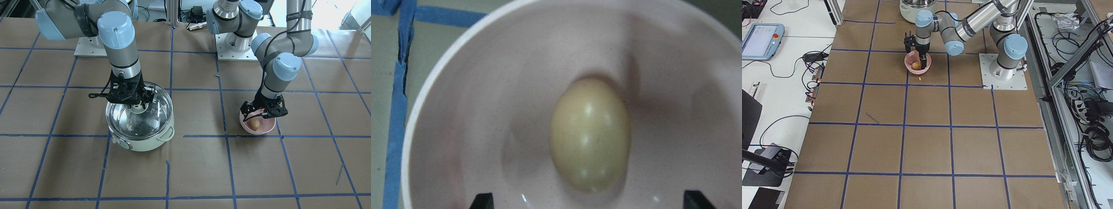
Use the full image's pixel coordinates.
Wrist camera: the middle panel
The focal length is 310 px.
How far up or down in the gripper frame must the TCP shift to be aligned with the egg near 590,134?
Shift 36 millimeters up to line up.
Shift needed to aim at the bowl near 432,121, excluding any forward motion?
Just 66 millimeters left and 47 millimeters up.
